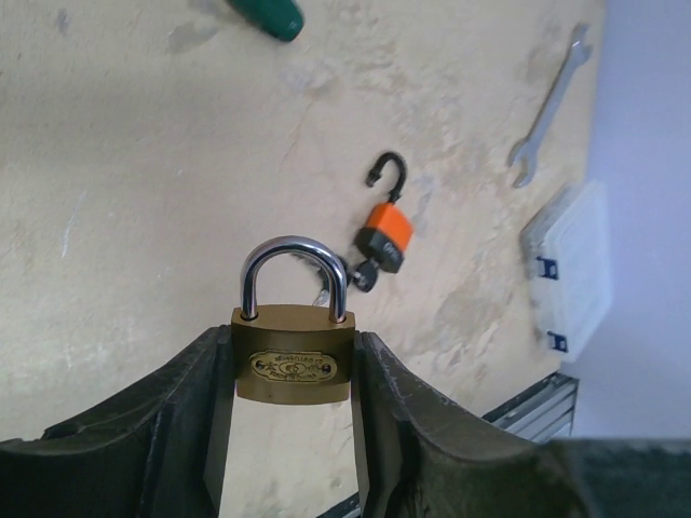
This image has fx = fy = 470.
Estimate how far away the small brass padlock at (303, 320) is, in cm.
13.8
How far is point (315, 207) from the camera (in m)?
0.341
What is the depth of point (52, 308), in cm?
24.1
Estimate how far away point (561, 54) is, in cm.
53.5
